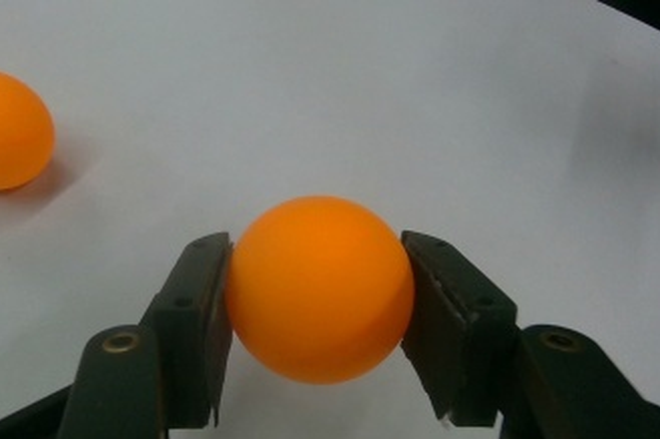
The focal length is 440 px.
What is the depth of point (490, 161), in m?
0.223
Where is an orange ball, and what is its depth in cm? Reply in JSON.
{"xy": [321, 279], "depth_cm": 6.8}
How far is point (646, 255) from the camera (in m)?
0.211
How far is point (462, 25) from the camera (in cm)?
29.1
